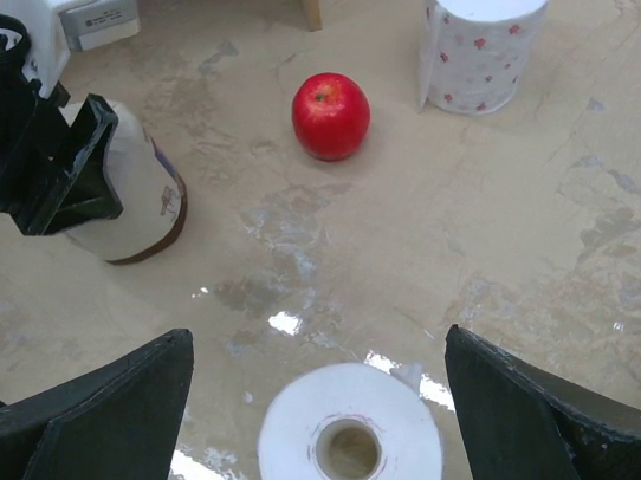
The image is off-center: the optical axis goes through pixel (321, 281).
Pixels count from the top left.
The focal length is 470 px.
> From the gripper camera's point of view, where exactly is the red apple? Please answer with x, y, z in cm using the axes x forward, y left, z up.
[42.4, -0.7, 15.8]
